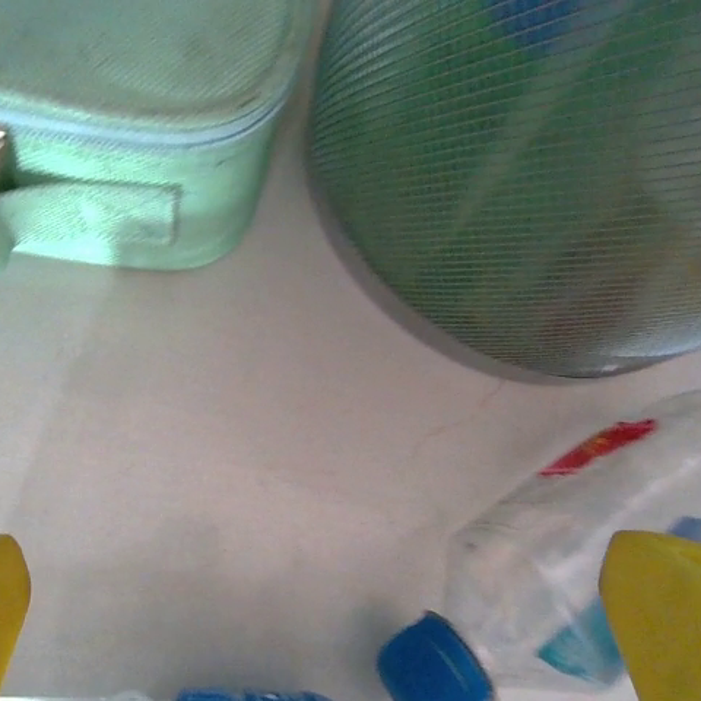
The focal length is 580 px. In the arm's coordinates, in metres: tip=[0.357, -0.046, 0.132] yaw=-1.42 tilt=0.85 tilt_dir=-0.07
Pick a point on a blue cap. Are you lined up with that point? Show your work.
Blue cap: at (427, 663)
Going straight down, the gripper lands at: (234, 570)
Error right in the picture ~ 0.052 m
Error up in the picture ~ -0.026 m
Picture right, in the arm's axes = (cos(yaw), sin(yaw)) = (cos(-1.42), sin(-1.42)) = (0.150, -0.989)
Picture up, in the arm's axes = (-sin(yaw), cos(yaw)) = (0.989, 0.150)
Move = error right * picture right + error up * picture up = 0.052 * (0.150, -0.989) + (-0.026) * (0.989, 0.150) = (-0.018, -0.055) m
New position = tip + move = (0.357, -0.046) + (-0.018, -0.055) = (0.339, -0.101) m
Distance to move = sqrt((-0.018)**2 + (-0.055)**2) = 0.058 m
Lined up (within 0.02 m)? 0.058 >= 0.02, so no
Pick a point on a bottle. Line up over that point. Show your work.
Bottle: at (684, 470)
Going straight down, the gripper lands at: (234, 570)
Error right in the picture ~ 0.141 m
Error up in the picture ~ 0.029 m
Picture right, in the arm's axes = (cos(yaw), sin(yaw)) = (cos(-1.42), sin(-1.42)) = (0.150, -0.989)
Picture up, in the arm's axes = (-sin(yaw), cos(yaw)) = (0.989, 0.150)
Move = error right * picture right + error up * picture up = 0.141 * (0.150, -0.989) + 0.029 * (0.989, 0.150) = (0.050, -0.135) m
New position = tip + move = (0.357, -0.046) + (0.050, -0.135) = (0.407, -0.181) m
Distance to move = sqrt(0.050**2 + (-0.135)**2) = 0.144 m
Already lined up (within 0.02 m)? 0.144 >= 0.02, so no
